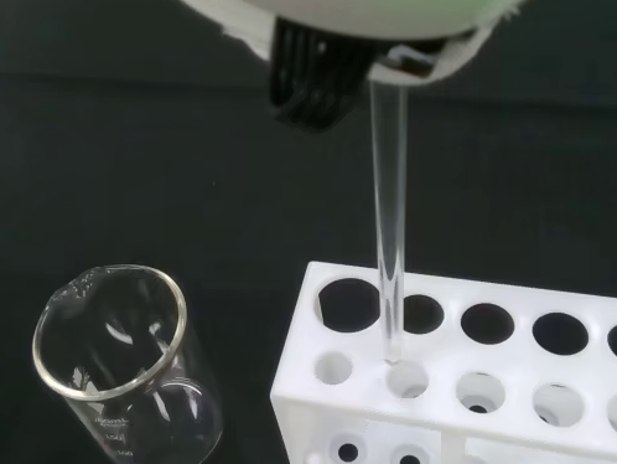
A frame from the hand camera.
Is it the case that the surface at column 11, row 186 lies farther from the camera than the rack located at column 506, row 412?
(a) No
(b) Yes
b
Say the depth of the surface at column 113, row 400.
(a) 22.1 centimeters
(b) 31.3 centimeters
b
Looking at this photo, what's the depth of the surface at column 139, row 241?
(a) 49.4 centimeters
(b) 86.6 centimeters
a
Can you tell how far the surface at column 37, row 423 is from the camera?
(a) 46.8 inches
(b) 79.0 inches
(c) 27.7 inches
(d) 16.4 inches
d
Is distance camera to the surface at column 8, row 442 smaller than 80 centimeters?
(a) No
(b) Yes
b
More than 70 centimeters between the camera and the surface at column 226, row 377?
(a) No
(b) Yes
a
